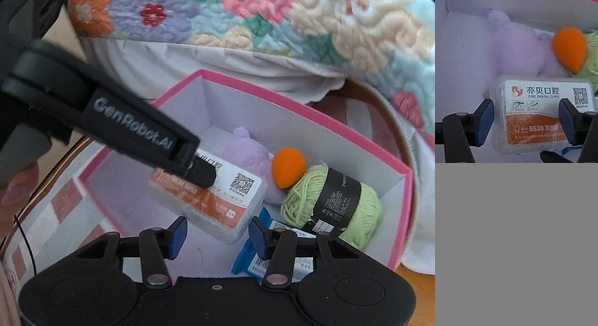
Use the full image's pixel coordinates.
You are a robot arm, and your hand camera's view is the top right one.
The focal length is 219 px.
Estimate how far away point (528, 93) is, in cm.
15.5
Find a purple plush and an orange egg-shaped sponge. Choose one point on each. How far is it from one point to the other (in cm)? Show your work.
Purple plush: pixel (517, 52), depth: about 24.1 cm
Orange egg-shaped sponge: pixel (569, 46), depth: about 23.9 cm
Difference across the image: about 5.9 cm
Depth difference = 24.1 - 23.9 = 0.2 cm
Distance = sqrt(difference across the image^2 + depth difference^2) = sqrt(5.9^2 + 0.2^2) = 5.9 cm
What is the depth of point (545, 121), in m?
0.153
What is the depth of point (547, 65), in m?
0.254
